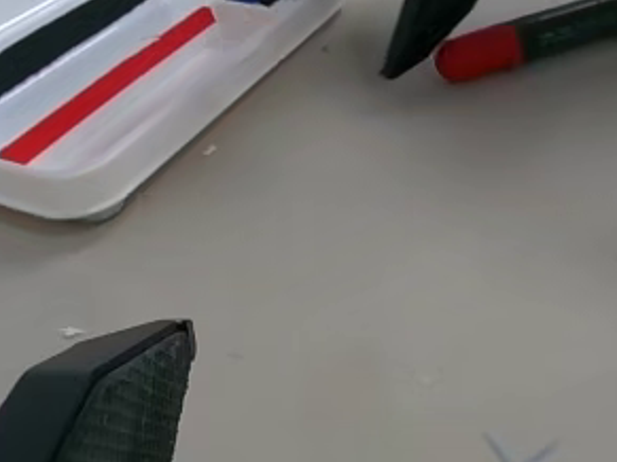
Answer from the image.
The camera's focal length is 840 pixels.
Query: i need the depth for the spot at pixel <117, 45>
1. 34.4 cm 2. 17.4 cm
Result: 1
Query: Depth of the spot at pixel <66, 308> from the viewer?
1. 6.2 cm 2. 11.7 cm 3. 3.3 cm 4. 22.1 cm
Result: 4
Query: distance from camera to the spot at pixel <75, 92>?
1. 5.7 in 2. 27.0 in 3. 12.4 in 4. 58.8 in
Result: 3
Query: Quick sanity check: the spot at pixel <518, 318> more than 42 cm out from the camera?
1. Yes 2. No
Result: 2
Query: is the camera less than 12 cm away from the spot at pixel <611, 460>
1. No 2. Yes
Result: 1
